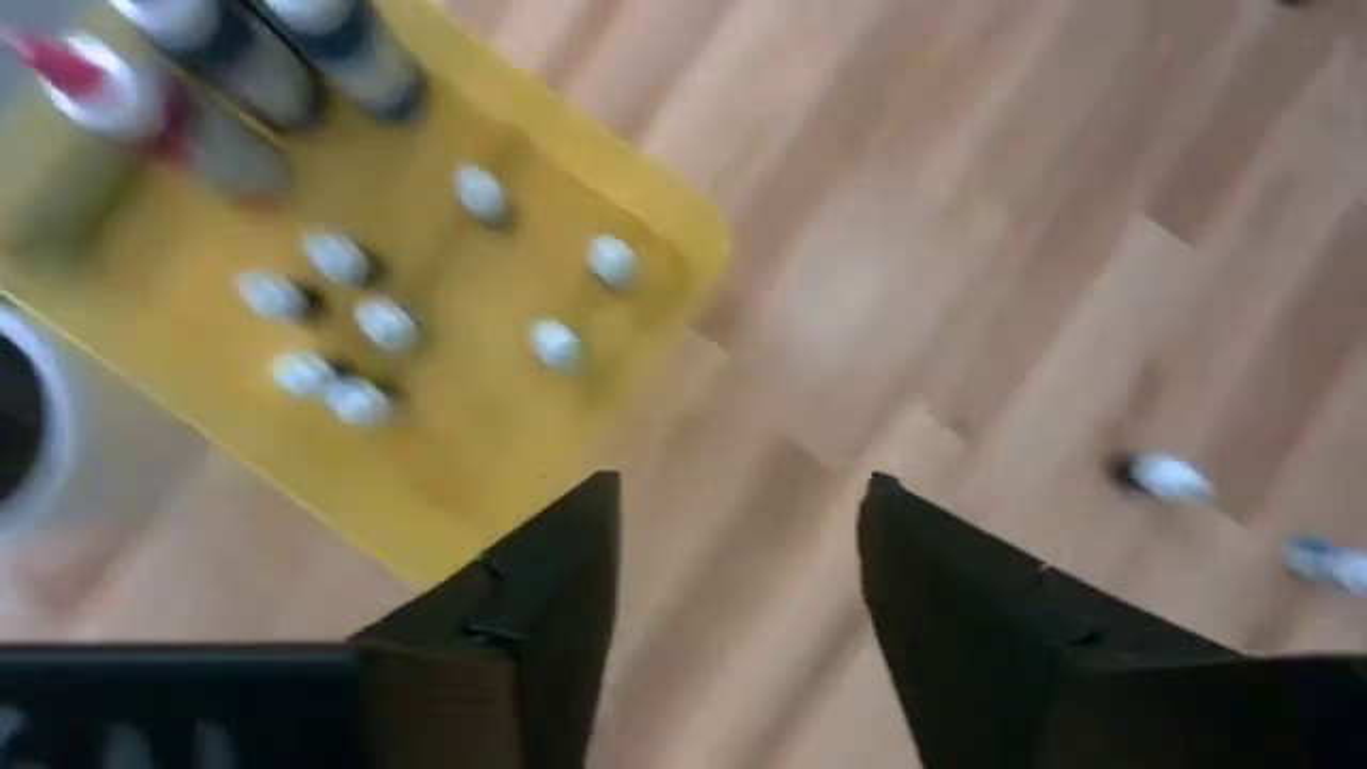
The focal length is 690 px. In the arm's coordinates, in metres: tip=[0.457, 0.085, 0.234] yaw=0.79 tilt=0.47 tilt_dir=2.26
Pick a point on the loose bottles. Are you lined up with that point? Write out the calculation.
Loose bottles: pixel (1165, 475)
Spot straight below the gripper: (691, 485)
Error right in the image ≈ 0.209 m
Error up in the image ≈ 0.003 m
Image right, in the arm's axes = (cos(yaw), sin(yaw)) = (cos(0.79), sin(0.79)) = (0.704, 0.710)
Image up, in the arm's axes = (-sin(yaw), cos(yaw)) = (-0.710, 0.704)
Move = error right · image right + error up · image up = 0.209 · (0.704, 0.710) + 0.003 · (-0.710, 0.704) = (0.145, 0.151) m
Target = tip + move = (0.457, 0.085) + (0.145, 0.151) = (0.602, 0.236) m
Distance to move = √(0.145² + 0.151²) = 0.209 m
Lined up (within 0.02 m)? 0.209 ≥ 0.02, so no
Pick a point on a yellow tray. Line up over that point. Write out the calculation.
Yellow tray: pixel (639, 182)
Spot straight below the gripper: (691, 485)
Error right in the image ≈ -0.025 m
Error up in the image ≈ 0.144 m
Image right, in the arm's axes = (cos(yaw), sin(yaw)) = (cos(0.79), sin(0.79)) = (0.704, 0.710)
Image up, in the arm's axes = (-sin(yaw), cos(yaw)) = (-0.710, 0.704)
Move = error right · image right + error up · image up = -0.025 · (0.704, 0.710) + 0.144 · (-0.710, 0.704) = (-0.120, 0.084) m
Target = tip + move = (0.457, 0.085) + (-0.120, 0.084) = (0.337, 0.169) m
Distance to move = √((-0.120)² + 0.084²) = 0.146 m
Lined up already (within 0.02 m)? 0.146 ≥ 0.02, so no
